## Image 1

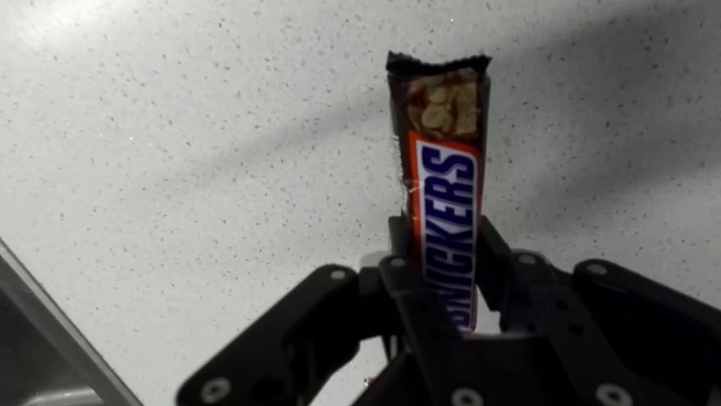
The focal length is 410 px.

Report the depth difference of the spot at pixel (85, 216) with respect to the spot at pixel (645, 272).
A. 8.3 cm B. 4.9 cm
B.

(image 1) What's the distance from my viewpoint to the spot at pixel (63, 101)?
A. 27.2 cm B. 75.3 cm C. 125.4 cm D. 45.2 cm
A.

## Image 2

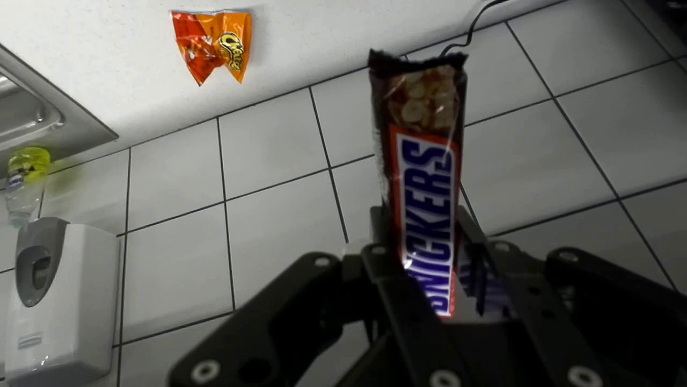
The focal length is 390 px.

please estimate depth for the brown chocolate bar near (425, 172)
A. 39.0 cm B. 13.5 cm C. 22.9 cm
B.

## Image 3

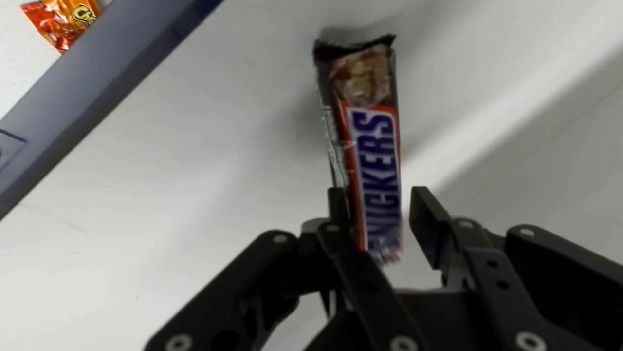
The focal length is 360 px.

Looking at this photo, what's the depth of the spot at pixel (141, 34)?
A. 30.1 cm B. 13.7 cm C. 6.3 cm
B.

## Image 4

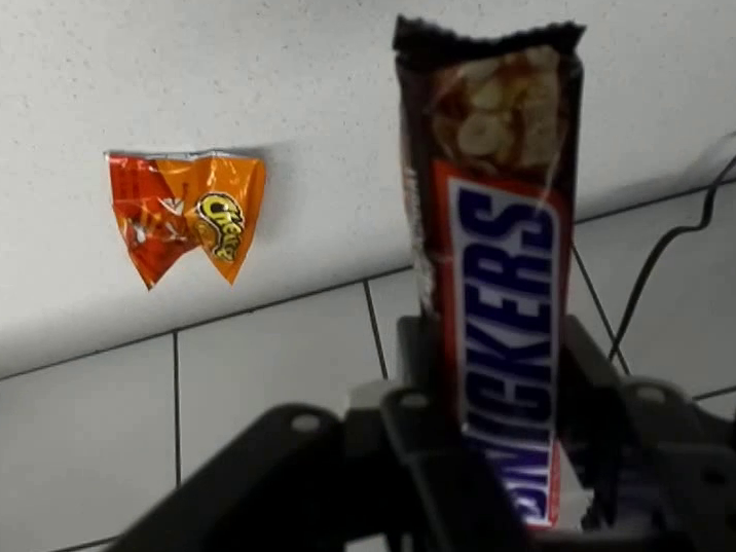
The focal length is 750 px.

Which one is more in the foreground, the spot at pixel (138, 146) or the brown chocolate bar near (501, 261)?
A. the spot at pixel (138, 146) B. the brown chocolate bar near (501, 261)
B.

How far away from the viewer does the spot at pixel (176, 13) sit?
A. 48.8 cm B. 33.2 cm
A.

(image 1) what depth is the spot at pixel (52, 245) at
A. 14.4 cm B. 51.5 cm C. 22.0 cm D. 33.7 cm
D.

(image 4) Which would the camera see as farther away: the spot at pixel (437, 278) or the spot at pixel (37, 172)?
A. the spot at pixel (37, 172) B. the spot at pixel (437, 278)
A.

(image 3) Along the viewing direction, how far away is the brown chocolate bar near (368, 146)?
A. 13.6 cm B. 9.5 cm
A.

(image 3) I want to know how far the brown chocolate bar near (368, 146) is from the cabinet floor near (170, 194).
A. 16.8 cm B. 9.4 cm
B.

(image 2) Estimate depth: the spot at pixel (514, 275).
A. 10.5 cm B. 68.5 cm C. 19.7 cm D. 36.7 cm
A.

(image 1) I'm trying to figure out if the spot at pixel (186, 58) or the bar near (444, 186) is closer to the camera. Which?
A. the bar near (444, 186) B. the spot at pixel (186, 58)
A.

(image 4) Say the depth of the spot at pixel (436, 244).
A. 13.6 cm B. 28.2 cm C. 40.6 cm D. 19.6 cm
A.

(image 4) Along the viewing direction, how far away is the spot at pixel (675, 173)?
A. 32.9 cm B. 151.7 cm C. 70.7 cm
C.

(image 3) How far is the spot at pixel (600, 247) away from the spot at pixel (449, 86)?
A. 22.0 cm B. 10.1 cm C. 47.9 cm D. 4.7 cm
A.

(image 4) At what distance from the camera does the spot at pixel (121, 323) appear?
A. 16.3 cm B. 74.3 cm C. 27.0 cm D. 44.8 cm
B.

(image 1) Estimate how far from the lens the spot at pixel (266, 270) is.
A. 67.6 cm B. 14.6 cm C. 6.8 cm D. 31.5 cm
D.

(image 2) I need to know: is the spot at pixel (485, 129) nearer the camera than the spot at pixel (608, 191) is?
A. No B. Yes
A.

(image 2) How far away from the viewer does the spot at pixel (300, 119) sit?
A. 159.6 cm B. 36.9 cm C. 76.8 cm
C.

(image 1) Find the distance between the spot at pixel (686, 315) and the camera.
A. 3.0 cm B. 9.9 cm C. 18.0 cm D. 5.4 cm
B.

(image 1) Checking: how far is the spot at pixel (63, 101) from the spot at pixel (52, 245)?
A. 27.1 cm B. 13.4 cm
B.

